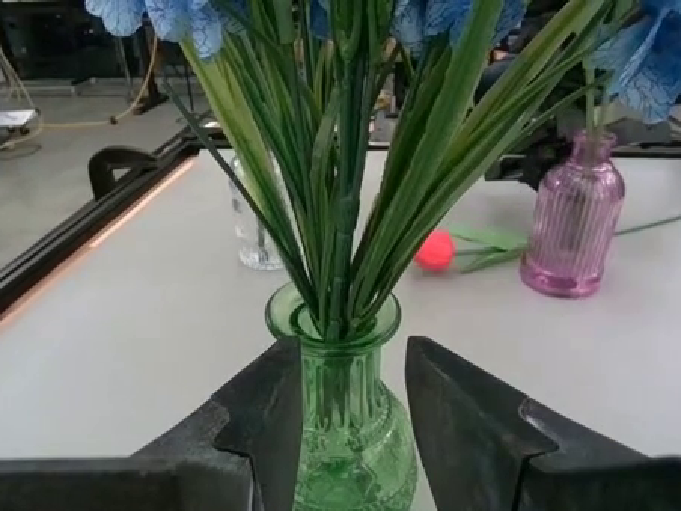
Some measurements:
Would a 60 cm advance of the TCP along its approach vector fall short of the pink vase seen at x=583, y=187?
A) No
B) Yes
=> A) No
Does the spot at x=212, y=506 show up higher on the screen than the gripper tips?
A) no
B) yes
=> A) no
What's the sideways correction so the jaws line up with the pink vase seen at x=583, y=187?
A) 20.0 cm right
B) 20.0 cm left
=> A) 20.0 cm right
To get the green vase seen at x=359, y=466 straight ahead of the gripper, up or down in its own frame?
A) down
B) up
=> A) down
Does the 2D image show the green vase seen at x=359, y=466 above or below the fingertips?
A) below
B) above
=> A) below
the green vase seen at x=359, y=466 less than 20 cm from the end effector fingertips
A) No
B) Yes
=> B) Yes
